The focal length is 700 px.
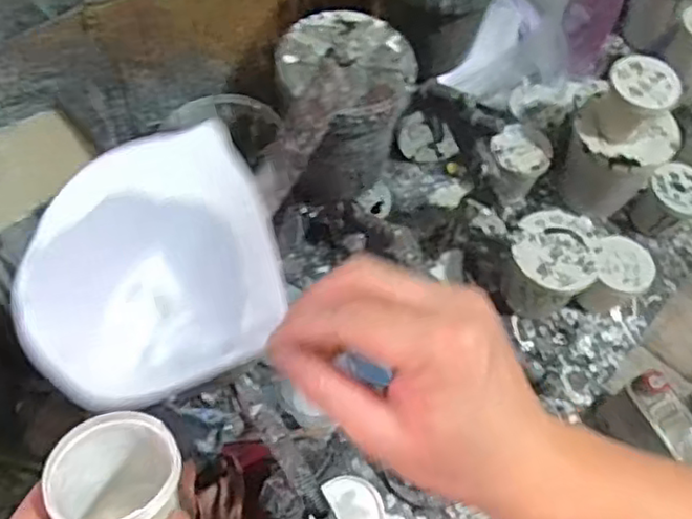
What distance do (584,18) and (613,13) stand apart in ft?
0.12

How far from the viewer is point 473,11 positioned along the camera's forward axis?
1.763ft

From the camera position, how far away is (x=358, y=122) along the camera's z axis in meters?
0.48

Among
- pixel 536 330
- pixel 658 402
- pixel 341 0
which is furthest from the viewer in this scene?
pixel 658 402

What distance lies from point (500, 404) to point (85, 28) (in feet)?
1.58

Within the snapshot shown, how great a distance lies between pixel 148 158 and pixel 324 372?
130 millimetres

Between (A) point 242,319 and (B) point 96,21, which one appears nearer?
(A) point 242,319

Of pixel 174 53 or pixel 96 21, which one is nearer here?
pixel 96 21

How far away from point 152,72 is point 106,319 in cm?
39.4

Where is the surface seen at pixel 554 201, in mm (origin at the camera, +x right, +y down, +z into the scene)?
(257, -71, 859)

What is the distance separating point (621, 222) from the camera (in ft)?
2.72

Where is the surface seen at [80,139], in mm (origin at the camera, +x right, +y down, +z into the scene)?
(-233, -105, 610)

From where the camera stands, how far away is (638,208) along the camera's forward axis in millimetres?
827

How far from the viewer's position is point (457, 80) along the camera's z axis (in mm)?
863

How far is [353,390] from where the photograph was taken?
0.30 metres

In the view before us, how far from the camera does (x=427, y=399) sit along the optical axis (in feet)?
0.89

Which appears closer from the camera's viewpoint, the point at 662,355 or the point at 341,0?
the point at 341,0

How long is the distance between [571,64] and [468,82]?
14.1 centimetres

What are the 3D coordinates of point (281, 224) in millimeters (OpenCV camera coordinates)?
(-73, -39, 792)

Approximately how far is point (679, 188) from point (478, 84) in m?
0.26

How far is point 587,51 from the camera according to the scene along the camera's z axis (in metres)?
0.88

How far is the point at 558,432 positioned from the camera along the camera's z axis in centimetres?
30.5

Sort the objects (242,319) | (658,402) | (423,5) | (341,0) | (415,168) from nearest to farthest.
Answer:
(242,319) → (423,5) → (341,0) → (415,168) → (658,402)
